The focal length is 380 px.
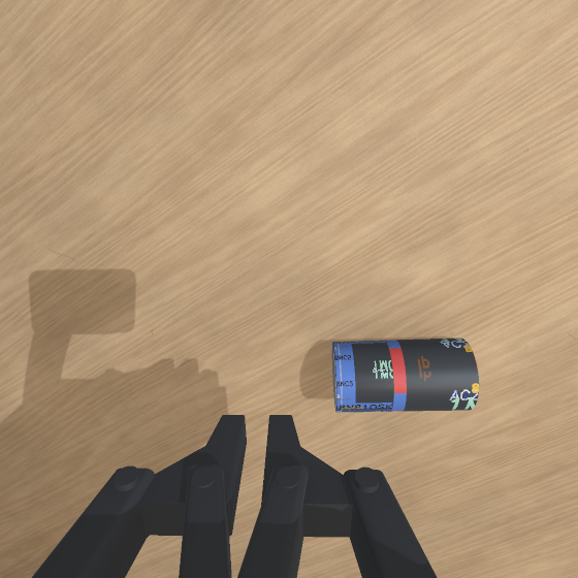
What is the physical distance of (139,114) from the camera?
0.156 metres

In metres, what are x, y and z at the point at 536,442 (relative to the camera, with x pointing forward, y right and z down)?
(0.213, 0.139, 0.086)

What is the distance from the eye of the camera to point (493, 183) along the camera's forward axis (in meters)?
0.160

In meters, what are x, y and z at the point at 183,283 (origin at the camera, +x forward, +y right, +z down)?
(0.185, -0.052, -0.003)

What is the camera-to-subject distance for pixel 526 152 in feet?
0.508

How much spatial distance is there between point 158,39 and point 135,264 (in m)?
0.095

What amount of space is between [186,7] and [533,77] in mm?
133

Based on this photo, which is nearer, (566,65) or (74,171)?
(566,65)

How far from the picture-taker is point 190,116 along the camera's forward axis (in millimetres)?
155

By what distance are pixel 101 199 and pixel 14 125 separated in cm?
4.4

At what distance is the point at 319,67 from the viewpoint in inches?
5.77

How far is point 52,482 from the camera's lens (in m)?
0.244

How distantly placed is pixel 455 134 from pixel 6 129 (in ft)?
0.615

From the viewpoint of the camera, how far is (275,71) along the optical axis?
148mm

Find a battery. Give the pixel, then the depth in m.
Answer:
(405, 376), 0.164 m

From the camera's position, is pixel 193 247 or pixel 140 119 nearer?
pixel 140 119

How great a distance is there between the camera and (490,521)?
0.239 meters

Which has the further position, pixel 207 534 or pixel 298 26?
pixel 298 26
